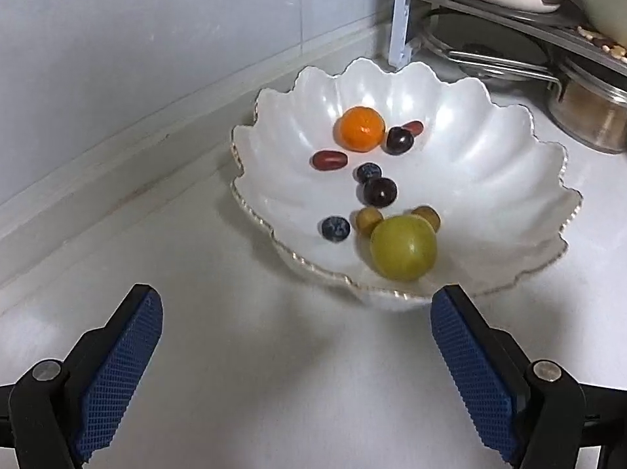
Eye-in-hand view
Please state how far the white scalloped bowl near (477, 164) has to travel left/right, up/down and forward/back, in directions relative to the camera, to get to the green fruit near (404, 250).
left by 0.105 m, down by 0.062 m and back by 0.108 m
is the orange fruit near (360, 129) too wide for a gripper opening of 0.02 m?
yes
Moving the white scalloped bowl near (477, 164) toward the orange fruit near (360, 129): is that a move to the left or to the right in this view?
left
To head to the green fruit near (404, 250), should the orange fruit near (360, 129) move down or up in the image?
down
